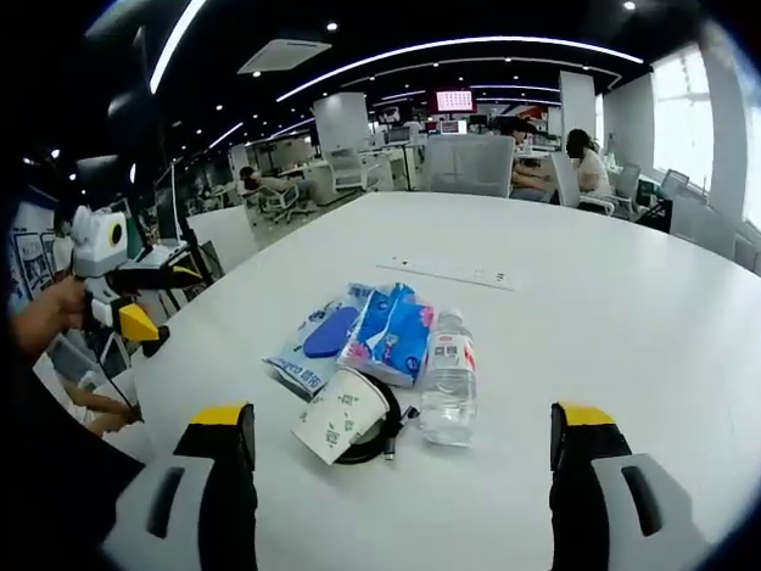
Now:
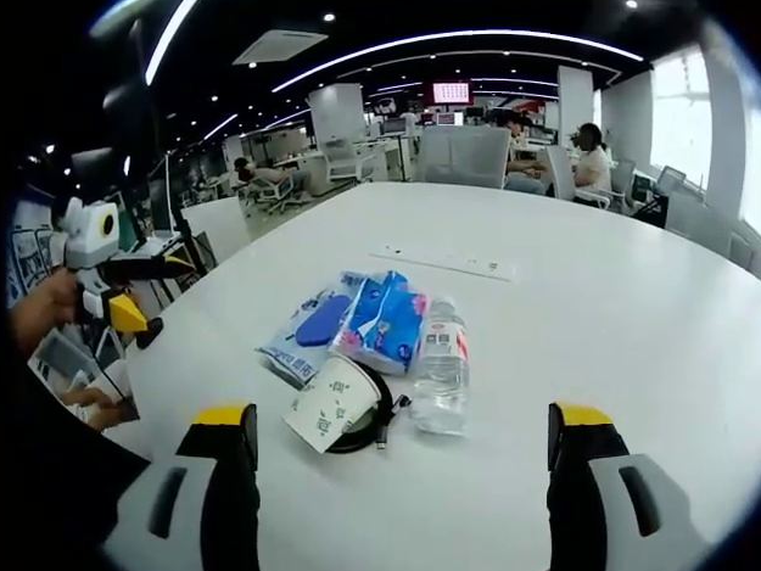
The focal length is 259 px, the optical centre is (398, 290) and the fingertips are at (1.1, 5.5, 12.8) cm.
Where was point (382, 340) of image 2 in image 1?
[390, 352]
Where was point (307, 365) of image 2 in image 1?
[315, 377]
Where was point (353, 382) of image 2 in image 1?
[362, 395]
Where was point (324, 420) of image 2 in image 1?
[333, 432]
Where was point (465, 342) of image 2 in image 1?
[473, 354]
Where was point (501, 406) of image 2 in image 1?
[507, 416]
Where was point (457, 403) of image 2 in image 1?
[464, 415]
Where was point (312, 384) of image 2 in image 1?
[320, 396]
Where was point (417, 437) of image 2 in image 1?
[424, 448]
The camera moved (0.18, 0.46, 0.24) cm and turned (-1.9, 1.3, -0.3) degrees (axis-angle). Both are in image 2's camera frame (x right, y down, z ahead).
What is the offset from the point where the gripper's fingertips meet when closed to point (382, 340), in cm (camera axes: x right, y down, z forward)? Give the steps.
Same point in image 1: (390, 352)
Lens distortion: small
Corrected for the turn = (390, 352) rotated by (1.9, -1.3, 0.3) degrees = (384, 343)
Shift in y = 343 - 340 = 3 px, too small to triangulate
Depth by eye ≈ 30.1 cm
Right of the camera = (x - centre x) * depth / focal length = (382 - 398) * 30.1 / 259 = -1.9 cm
Down from the camera = (y - centre y) * depth / focal length = (340 - 290) * 30.1 / 259 = 5.8 cm
Offset = (right, down, depth) - fingertips = (-1.9, 5.8, 30.1) - (1.1, 5.5, 12.8) = (-3.0, 0.3, 17.3) cm
If I closed now, would that point be between the fingertips? no
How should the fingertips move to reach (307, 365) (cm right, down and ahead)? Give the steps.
Same point in image 1: (315, 377)
Lens distortion: small
Corrected for the turn = (315, 377) rotated by (1.9, -1.3, 0.3) degrees = (309, 368)
Shift in y = 368 - 365 = 3 px, too small to triangulate
Depth by eye ≈ 30.6 cm
Right of the camera ≈ -11.6 cm
Down from the camera ≈ 9.6 cm
Offset = (right, down, depth) - fingertips = (-11.6, 9.6, 30.6) - (1.1, 5.5, 12.8) = (-12.7, 4.1, 17.8) cm
If I closed now, would that point be between the fingertips? no
